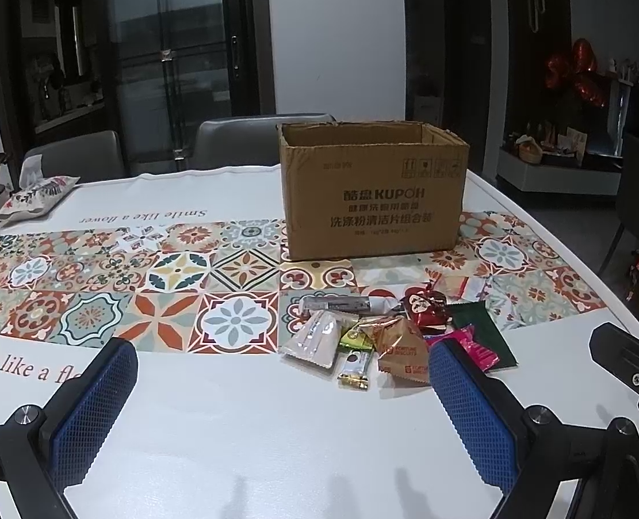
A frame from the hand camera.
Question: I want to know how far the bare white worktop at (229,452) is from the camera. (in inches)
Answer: 9.3 in

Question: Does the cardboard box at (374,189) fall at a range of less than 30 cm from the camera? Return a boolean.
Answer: False

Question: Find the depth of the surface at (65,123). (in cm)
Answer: 188.7 cm

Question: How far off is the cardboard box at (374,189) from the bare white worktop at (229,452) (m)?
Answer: 0.320 m

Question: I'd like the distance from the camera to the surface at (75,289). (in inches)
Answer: 15.6 in

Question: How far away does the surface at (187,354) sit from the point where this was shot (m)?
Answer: 0.320 m

